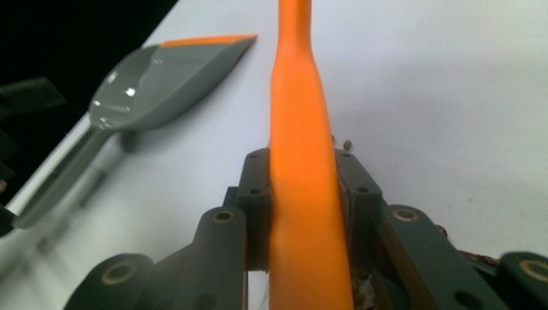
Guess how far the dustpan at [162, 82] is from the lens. ~32.0 cm
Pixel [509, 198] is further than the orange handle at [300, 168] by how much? ~2.3 cm
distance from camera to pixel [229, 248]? ~5.9 cm
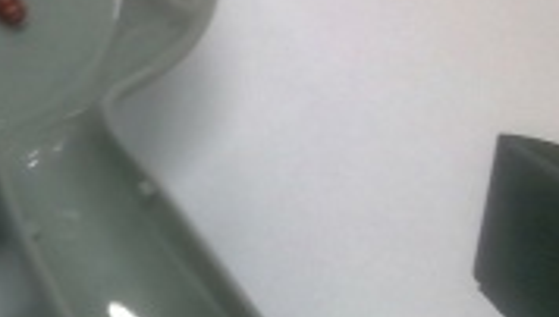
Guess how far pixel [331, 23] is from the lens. ~23.6 cm
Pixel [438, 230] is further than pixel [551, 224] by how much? ~10.7 cm
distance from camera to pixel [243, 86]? ~19.8 cm
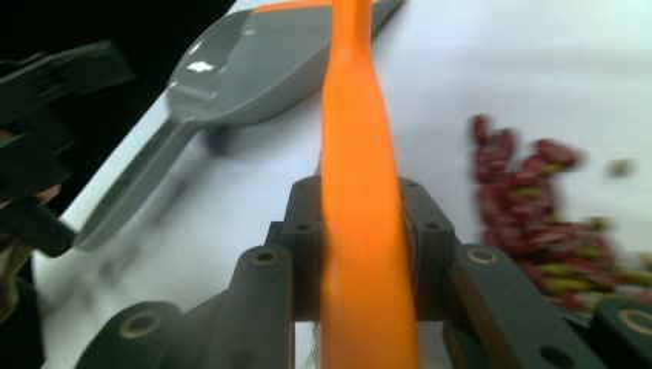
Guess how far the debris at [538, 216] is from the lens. ~11.4 cm
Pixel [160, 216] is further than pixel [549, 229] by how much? ~13.9 cm
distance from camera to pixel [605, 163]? ~11.1 cm
